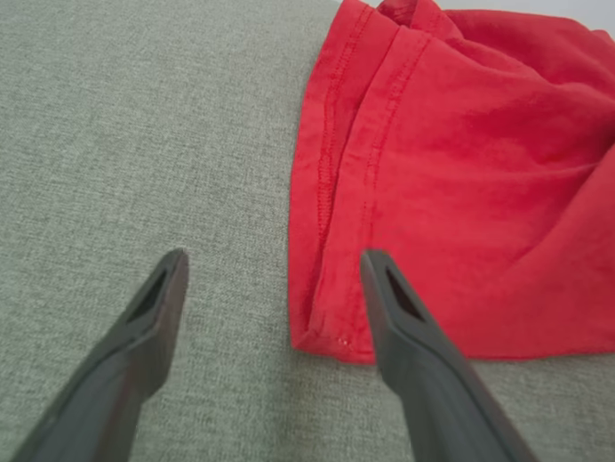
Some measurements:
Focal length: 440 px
[request] What's the range from the camera to point (x=41, y=368) in cm?
[reply] 12 centimeters
[request] What's the range from the camera to point (x=107, y=299) in cm?
[reply] 14 centimeters
[request] What's the range from the camera to point (x=536, y=429) in cm?
[reply] 15 centimeters
[request] What's the range from the camera to point (x=171, y=149) in cm?
[reply] 18 centimeters
[request] What's the range from the camera to point (x=91, y=307) in cm?
[reply] 13 centimeters
